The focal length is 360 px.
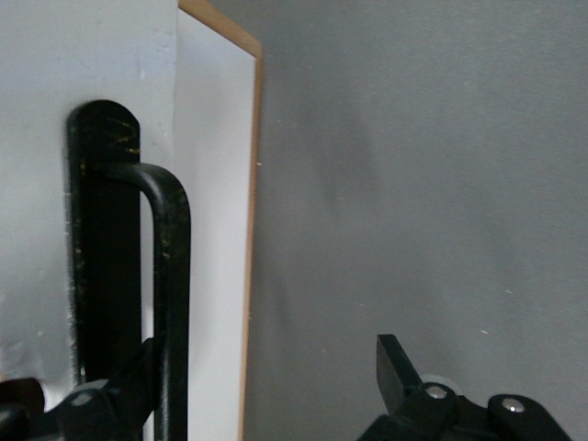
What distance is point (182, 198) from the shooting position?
116 millimetres

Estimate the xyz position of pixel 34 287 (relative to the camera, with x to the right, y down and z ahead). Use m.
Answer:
(-0.091, 0.022, 0.122)

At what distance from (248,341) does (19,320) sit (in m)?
0.208

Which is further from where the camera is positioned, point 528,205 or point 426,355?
point 426,355

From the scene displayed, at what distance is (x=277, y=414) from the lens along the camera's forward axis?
0.310 metres

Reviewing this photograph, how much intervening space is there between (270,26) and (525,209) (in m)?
0.218

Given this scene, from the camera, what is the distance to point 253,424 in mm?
320

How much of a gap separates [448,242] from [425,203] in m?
0.030

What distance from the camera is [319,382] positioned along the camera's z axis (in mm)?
291

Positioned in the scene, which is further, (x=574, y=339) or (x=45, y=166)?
(x=574, y=339)

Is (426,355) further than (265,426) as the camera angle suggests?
No

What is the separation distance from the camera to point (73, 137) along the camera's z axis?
12.4cm

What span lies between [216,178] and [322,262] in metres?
0.103

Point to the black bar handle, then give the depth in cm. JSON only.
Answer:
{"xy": [170, 304], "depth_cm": 11.5}

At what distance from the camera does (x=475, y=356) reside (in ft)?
0.804

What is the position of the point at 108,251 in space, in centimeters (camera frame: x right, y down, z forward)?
(-7.3, 1.0, 13.7)

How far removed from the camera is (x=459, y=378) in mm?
251

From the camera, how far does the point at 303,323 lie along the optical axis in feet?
0.946
